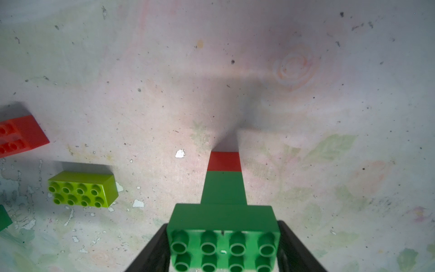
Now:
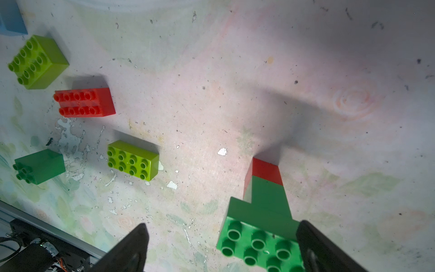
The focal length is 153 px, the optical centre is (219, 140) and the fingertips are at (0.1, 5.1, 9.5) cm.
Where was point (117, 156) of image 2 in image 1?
[61, 189]
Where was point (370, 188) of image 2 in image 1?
[331, 151]
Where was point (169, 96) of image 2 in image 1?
[104, 108]
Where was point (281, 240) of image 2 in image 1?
[233, 234]
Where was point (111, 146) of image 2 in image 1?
[52, 180]
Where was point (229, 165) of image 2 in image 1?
[191, 166]
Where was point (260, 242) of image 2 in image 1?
[209, 245]
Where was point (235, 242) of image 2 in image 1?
[188, 254]
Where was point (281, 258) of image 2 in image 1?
[237, 254]
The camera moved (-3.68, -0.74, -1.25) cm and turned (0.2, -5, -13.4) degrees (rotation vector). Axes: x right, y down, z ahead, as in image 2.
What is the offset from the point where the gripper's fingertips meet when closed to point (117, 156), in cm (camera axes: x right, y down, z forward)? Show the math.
Same point in image 1: (61, 189)
Lens distortion: small
Without the rotation = (61, 189) rotated by (-0.2, 5, 13.4) degrees = (80, 152)
Disparity in x = 80 − 117 = -37 px
Pixels from centre = 80 − 219 = -139 px
Depth = (focal length × move right − pixels from centre × move ahead) ÷ disparity = (153 × (-3.68) − (-139) × (-1.25)) ÷ (-37) = (-563.04 − 173.75) ÷ (-37) = -736.79 ÷ (-37) = 19.9 cm
Right of the camera ≈ -13.3 cm
Down from the camera ≈ 1.9 cm
Offset = (right, down, depth) − fingertips = (-13.3, 1.9, 19.9) − (0.1, 5.1, 9.5) = (-13.4, -3.2, 10.4) cm
Between the fingers? no
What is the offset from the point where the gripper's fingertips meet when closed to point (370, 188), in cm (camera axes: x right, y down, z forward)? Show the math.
Same point in image 1: (331, 151)
Lens distortion: small
Without the rotation = (331, 151) rotated by (-0.2, 5, 13.4) degrees = (347, 181)
Disparity in x = 347 − 370 = -23 px
Pixels from centre = 347 − 219 = 128 px
Depth = (focal length × move right − pixels from centre × move ahead) ÷ disparity = (153 × (-3.68) − 128 × (-1.25)) ÷ (-23) = (-563.04 − (-160)) ÷ (-23) = -403.04 ÷ (-23) = 17.5 cm
Right of the camera ≈ 17.3 cm
Down from the camera ≈ 5.1 cm
Offset = (right, down, depth) − fingertips = (17.3, 5.1, 17.5) − (0.1, 5.1, 9.5) = (17.2, 0.0, 8.0) cm
Between the fingers? no
